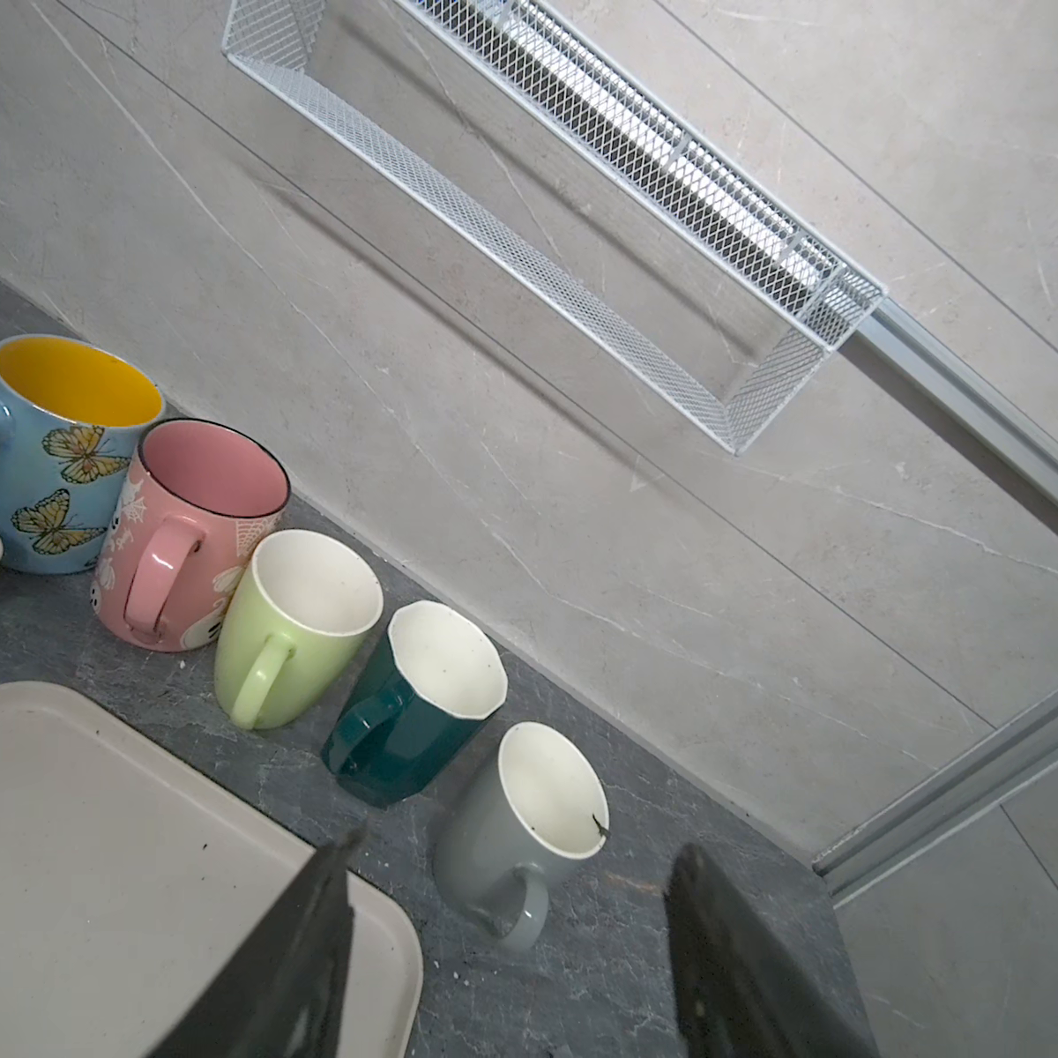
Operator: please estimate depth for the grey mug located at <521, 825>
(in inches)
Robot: That's 12.8 inches.
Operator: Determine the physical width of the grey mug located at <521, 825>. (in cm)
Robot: Approximately 7.7 centimetres.
